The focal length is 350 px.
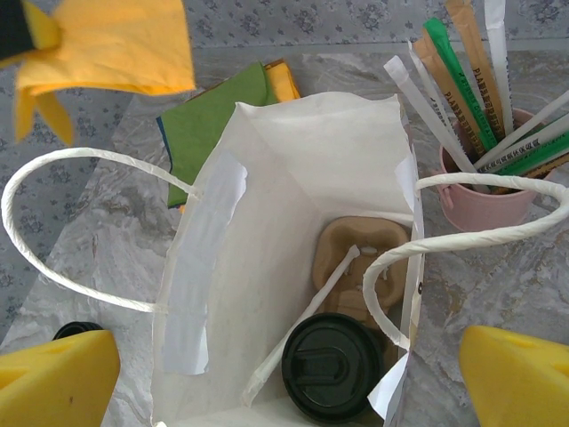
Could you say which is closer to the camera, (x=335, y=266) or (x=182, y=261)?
(x=182, y=261)

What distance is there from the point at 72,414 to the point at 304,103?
19.9cm

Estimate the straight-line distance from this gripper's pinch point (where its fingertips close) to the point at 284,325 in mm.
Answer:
280

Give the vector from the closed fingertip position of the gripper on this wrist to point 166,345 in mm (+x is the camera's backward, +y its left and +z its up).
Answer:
(-111, 71, -42)

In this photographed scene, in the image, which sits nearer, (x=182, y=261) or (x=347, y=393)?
(x=182, y=261)

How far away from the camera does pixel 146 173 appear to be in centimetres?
66.1

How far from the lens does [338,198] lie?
0.375 m

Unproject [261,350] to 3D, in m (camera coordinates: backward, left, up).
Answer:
(-0.314, 0.022, -0.124)

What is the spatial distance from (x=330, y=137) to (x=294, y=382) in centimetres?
20.4

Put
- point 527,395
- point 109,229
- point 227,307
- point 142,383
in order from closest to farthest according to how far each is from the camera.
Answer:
point 527,395
point 227,307
point 142,383
point 109,229

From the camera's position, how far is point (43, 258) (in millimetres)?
732

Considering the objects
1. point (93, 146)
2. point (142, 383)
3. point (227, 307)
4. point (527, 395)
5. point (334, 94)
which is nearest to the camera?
point (527, 395)

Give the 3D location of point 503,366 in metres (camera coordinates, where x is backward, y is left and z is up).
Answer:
(-0.077, -0.049, -0.034)

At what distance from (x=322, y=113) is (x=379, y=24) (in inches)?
16.14

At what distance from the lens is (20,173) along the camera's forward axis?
15.9 centimetres

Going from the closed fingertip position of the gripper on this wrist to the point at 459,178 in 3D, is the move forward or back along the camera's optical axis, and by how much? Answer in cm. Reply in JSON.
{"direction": "forward", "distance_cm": 5.7}

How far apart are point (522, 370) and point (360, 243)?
1.186 ft

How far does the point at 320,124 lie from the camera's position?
0.801 ft

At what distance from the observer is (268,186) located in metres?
0.302

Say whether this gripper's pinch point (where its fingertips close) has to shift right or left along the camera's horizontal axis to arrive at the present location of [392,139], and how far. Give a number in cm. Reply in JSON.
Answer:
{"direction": "right", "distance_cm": 7.1}

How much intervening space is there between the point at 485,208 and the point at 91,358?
340 mm

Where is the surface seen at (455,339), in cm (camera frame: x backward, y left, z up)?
(-36.9, -18.2, -13.4)

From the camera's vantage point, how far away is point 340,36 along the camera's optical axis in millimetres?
598

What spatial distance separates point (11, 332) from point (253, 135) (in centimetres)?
68.2

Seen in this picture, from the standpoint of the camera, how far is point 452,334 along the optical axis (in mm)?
372

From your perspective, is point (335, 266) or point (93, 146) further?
point (93, 146)

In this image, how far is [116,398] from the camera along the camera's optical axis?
19.88 inches
